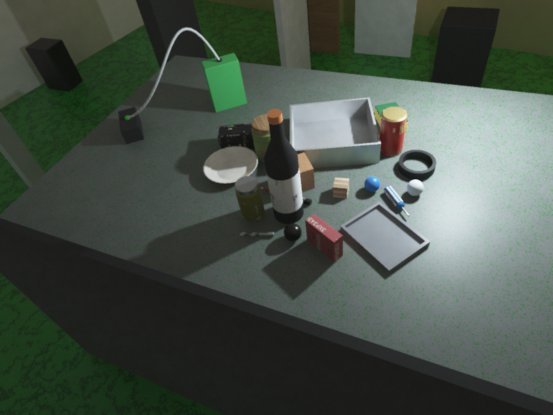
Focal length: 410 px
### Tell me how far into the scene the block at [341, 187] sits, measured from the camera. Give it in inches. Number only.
40.8

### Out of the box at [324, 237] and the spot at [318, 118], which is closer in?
box at [324, 237]

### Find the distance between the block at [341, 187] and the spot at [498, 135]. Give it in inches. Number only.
19.6

